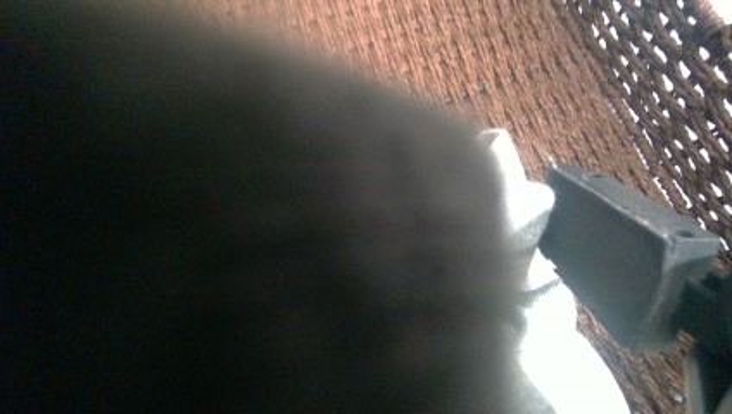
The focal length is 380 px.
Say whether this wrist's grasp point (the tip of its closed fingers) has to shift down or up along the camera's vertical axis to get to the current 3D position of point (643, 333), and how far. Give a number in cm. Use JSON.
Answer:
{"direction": "down", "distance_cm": 2.9}

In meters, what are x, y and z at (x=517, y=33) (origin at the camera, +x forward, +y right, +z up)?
(0.226, 0.091, 0.105)

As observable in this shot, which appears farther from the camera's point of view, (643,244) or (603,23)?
(603,23)

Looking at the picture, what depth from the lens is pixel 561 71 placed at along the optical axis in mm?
220

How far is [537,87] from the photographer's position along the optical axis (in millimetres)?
217

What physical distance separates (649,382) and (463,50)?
199 millimetres

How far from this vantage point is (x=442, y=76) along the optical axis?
219 mm

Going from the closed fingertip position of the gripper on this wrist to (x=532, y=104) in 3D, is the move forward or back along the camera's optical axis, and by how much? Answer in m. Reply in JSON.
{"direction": "forward", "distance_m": 0.107}

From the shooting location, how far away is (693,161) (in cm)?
18.2

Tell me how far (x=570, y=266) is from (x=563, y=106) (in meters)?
0.16

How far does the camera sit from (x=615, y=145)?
20.8 centimetres

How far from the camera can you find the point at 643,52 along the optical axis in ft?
0.62

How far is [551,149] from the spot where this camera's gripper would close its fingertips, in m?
0.14

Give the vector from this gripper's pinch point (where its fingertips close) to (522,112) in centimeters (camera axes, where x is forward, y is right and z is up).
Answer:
(10.6, 8.4, 4.9)

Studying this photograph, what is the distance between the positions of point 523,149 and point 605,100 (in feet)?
0.19

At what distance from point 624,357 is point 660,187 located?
0.09 meters

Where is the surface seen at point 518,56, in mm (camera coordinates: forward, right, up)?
(222, 91, 90)

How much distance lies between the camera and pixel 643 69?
191 mm

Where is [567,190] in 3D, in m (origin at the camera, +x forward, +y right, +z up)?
(0.089, 0.048, 0.004)

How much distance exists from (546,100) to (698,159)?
7.7cm

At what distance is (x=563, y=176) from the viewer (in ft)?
0.30

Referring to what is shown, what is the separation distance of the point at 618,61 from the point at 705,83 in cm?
4.7

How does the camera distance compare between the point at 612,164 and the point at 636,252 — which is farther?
the point at 612,164

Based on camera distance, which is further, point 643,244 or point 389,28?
point 389,28

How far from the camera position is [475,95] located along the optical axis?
0.711 feet
